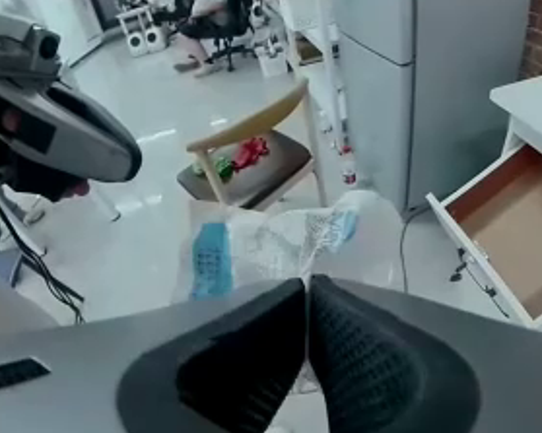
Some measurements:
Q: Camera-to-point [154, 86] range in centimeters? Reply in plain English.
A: 301.7 cm, roughly.
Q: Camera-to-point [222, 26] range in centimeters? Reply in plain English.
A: 258.6 cm, roughly.
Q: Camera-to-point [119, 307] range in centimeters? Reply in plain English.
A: 128.2 cm, roughly.
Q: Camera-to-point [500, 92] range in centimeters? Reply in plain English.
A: 44.2 cm, roughly.
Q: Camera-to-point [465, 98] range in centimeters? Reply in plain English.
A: 86.9 cm, roughly.
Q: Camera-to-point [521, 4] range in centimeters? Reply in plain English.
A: 62.2 cm, roughly.
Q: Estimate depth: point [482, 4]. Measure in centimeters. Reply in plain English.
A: 61.2 cm.
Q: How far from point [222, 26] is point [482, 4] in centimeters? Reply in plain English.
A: Around 265.5 cm.
